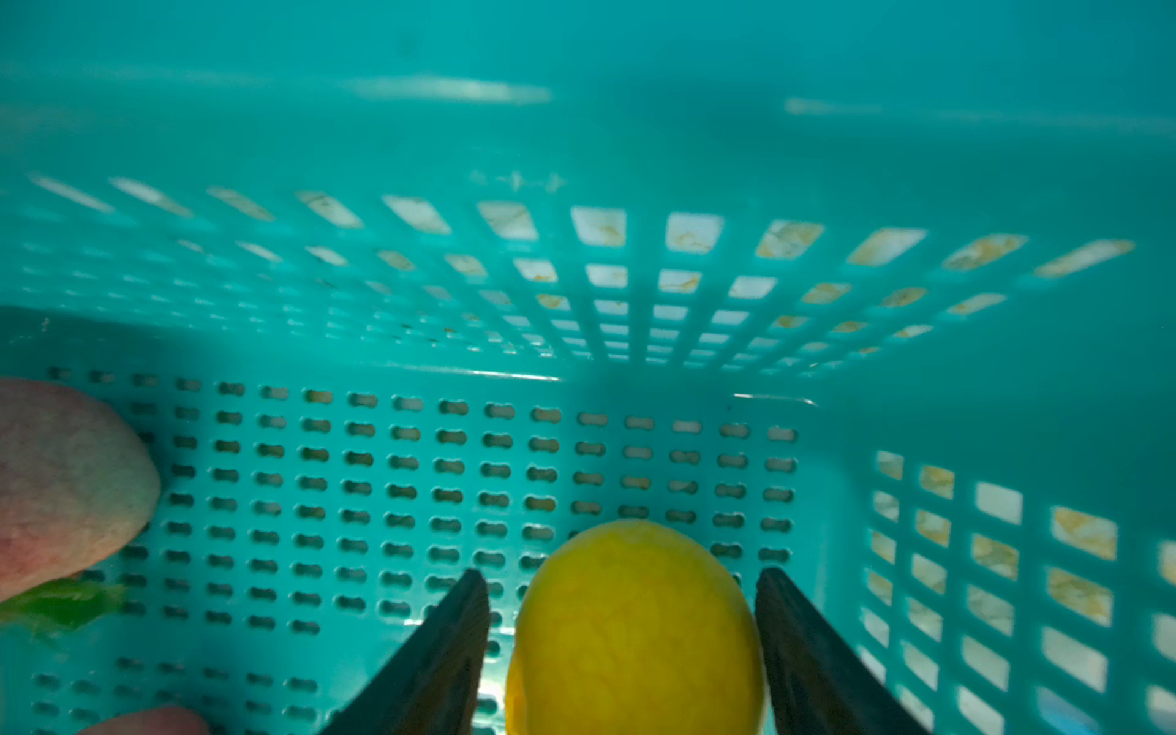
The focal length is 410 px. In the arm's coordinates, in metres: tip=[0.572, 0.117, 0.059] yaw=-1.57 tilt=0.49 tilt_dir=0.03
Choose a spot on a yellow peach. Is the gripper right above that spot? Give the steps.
Yellow peach: pixel (635, 629)
Where the gripper would land: (613, 593)
Offset right in the image ~ 0.004 m
Offset up in the image ~ 0.005 m, after correcting for the viewing angle (in raw pixels, the point is below the landing spot)
Image right, in the arm's axes = (cos(yaw), sin(yaw)) = (cos(-1.57), sin(-1.57)) = (0.001, -1.000)
Image up, in the arm's axes = (-sin(yaw), cos(yaw)) = (1.000, 0.001)
Move = offset right * image right + offset up * image up = 0.004 * (0.001, -1.000) + 0.005 * (1.000, 0.001) = (0.005, -0.004) m
New position = tip + move = (0.572, 0.117) + (0.005, -0.004) = (0.577, 0.113) m
Distance to move = sqrt(0.005**2 + (-0.004)**2) = 0.006 m
Lined up (within 0.02 m)? 0.006 < 0.02, so yes
